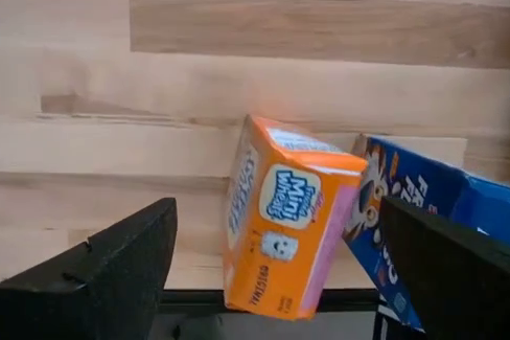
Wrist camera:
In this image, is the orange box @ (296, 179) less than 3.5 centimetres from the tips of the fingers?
yes
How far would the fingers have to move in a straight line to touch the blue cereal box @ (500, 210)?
about 3.8 inches
